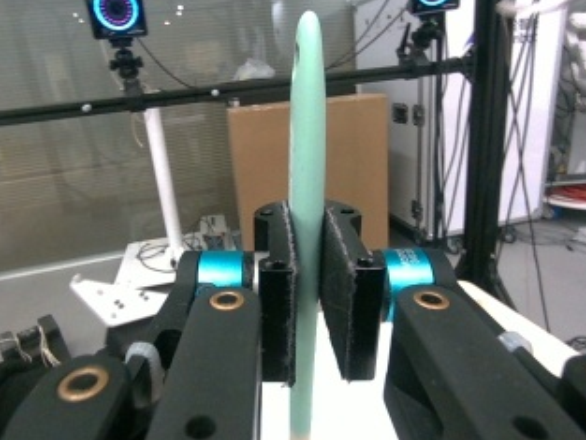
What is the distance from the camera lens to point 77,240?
2.314m

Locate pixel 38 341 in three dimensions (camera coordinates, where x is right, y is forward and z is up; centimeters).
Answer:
(-96.5, 145.9, -46.2)

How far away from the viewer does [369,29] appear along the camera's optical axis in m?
2.263

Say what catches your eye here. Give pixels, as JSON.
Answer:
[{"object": "green handle", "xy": [306, 165]}]

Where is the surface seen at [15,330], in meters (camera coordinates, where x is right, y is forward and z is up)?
(-1.277, 1.764, -0.510)

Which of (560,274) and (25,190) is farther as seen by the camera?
(25,190)

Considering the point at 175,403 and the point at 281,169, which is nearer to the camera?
the point at 175,403

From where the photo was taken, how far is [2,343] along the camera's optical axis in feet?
4.466

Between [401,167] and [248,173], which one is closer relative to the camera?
[248,173]

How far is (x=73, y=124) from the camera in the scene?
212.7 cm

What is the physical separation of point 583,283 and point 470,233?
0.908m

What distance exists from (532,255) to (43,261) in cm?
269.8

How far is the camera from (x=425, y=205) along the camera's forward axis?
2123mm

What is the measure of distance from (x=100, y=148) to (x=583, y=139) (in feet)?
9.404

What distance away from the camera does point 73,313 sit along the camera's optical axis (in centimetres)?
187.9

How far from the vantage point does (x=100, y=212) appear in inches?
90.88

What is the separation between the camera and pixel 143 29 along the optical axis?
2.913 feet

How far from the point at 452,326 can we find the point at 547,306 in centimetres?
201.5
